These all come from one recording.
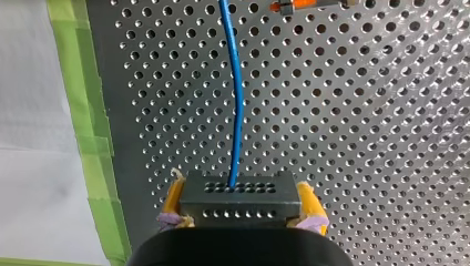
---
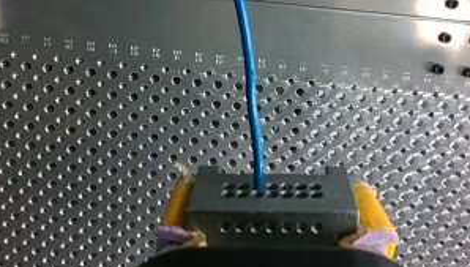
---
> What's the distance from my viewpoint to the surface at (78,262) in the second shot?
Approximately 529 mm.
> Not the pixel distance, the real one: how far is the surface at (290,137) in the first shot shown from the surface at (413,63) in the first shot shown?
About 135 mm, straight-line.
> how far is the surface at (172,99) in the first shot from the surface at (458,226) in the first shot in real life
They're about 357 mm apart.
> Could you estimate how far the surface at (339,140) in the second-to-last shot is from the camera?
353 mm from the camera.
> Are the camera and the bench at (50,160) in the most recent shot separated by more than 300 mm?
Yes.
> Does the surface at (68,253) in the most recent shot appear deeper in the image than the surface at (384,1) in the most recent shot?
Yes.
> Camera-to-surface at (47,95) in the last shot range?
The depth is 470 mm.
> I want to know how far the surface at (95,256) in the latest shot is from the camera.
I'd say 527 mm.
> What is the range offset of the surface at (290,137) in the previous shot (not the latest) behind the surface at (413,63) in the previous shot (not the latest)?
About 50 mm further away.
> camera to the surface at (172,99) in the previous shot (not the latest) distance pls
Roughly 353 mm.
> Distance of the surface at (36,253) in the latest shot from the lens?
Estimated at 530 mm.
